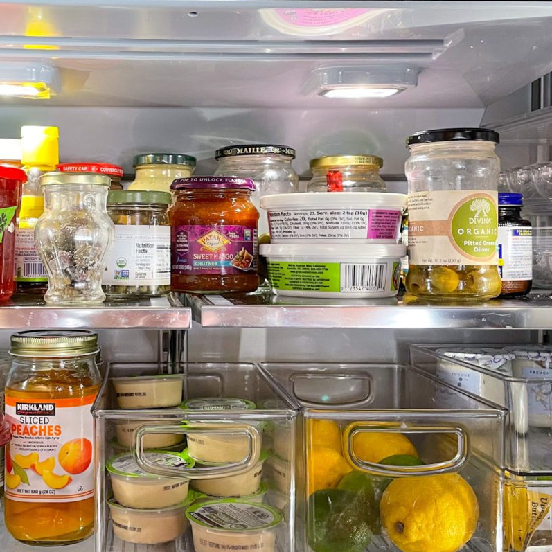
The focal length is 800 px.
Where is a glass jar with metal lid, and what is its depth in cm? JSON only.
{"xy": [51, 437], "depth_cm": 57.5}
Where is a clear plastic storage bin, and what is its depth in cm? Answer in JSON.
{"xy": [393, 474], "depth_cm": 55.7}
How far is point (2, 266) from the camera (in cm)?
55.6
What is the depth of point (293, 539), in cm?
56.0
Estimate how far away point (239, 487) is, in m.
0.573
